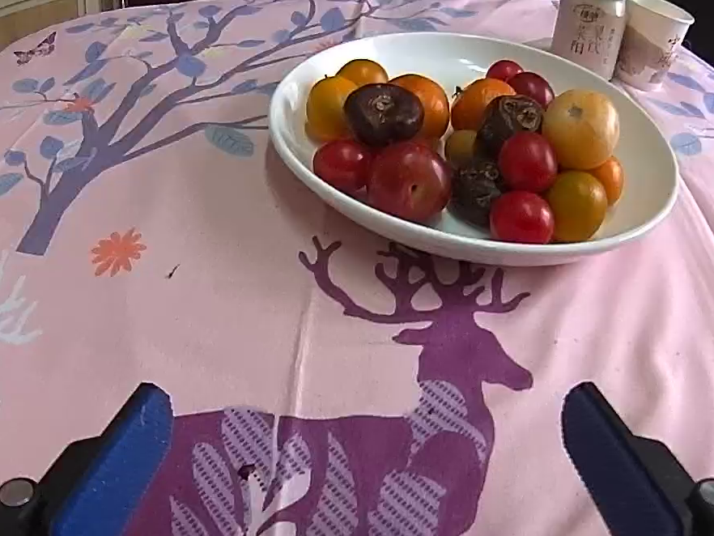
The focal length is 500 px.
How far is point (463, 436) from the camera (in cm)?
17.9
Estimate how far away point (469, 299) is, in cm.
22.5
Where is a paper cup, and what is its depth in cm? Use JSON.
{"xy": [658, 24], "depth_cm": 35.6}
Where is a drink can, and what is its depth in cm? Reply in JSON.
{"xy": [591, 17], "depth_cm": 36.5}
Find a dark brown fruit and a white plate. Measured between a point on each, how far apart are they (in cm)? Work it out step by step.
Dark brown fruit: at (478, 182), depth ≈ 24.3 cm
White plate: at (452, 61), depth ≈ 37.5 cm
Offset in the image plane ≈ 11.9 cm
Depth offset = 37.5 − 24.3 = 13.2 cm
Straight-line distance = √(offset in the image plane² + depth offset²) = √(11.9² + 13.2²) = 17.8 cm
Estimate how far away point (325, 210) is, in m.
0.266
